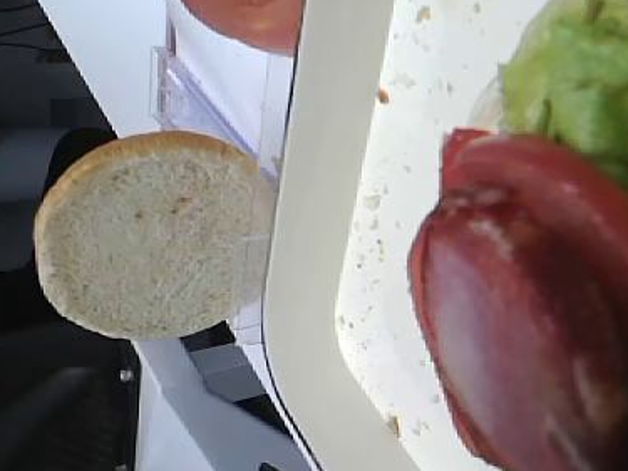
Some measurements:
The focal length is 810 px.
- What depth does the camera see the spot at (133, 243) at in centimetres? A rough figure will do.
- around 29 centimeters
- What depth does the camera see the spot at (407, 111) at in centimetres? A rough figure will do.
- around 23 centimeters
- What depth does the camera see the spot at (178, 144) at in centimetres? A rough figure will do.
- around 28 centimeters
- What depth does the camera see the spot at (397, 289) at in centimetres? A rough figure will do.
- around 25 centimeters
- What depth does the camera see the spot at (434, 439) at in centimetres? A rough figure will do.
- around 24 centimeters
